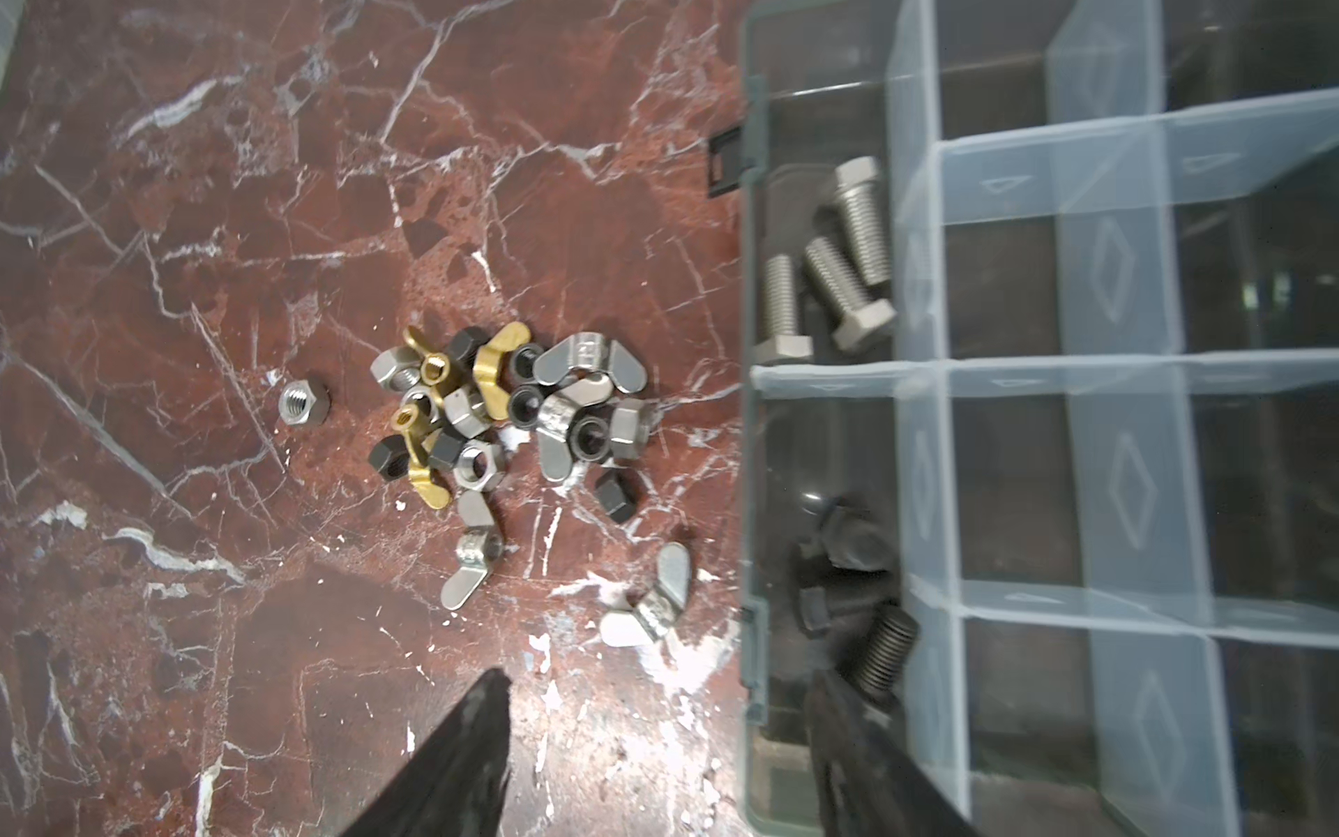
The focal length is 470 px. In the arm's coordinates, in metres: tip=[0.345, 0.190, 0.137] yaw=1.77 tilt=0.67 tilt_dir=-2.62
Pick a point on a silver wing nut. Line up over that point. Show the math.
Silver wing nut: at (591, 360)
Where the gripper would land: (727, 584)
Gap right in the picture ≈ -0.062 m
Gap up in the picture ≈ 0.098 m
Picture right, in the arm's axes = (cos(yaw), sin(yaw)) = (cos(1.77), sin(1.77)) = (-0.198, 0.980)
Picture up, in the arm's axes = (-sin(yaw), cos(yaw)) = (-0.980, -0.198)
Move = gap right · picture right + gap up · picture up = -0.062 · (-0.198, 0.980) + 0.098 · (-0.980, -0.198) = (-0.084, -0.080) m
New position = tip + move = (0.345, 0.190) + (-0.084, -0.080) = (0.261, 0.110) m
Length of the move = √((-0.084)² + (-0.080)²) = 0.116 m
Lined up before the move (within 0.02 m)? 0.116 ≥ 0.02, so no
